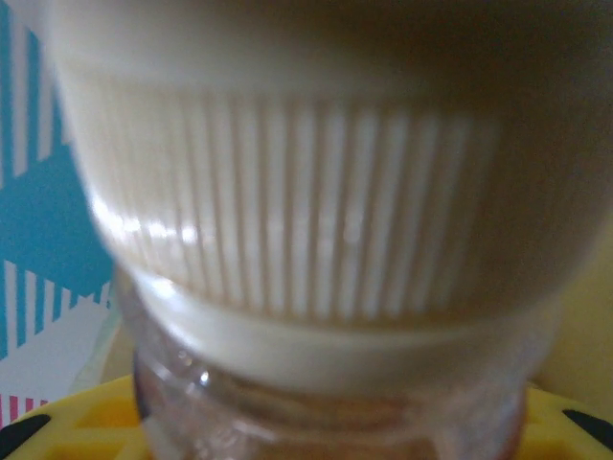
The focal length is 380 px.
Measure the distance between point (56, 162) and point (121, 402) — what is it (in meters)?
0.143

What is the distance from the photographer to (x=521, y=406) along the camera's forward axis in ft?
0.214

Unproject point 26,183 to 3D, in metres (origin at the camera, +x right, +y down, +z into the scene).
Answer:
(-0.125, -0.022, 0.169)

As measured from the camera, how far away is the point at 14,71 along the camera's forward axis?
0.466 ft

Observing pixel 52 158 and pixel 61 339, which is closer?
pixel 52 158

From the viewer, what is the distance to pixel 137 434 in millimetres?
58

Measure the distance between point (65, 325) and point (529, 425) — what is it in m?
0.254

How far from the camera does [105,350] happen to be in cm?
13.5

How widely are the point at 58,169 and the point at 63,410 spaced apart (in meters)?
0.144

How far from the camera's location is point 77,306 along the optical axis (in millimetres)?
229

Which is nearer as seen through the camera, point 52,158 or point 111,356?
point 111,356

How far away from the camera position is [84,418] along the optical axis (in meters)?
0.063

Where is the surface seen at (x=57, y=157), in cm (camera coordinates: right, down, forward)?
(-11.1, -3.4, 17.0)

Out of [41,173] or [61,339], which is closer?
[41,173]

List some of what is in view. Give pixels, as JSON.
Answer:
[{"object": "ribbed white cap", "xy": [316, 240]}]

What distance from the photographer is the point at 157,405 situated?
6.7 centimetres

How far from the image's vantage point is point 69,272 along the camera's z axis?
211 mm

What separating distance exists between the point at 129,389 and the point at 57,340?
0.687ft
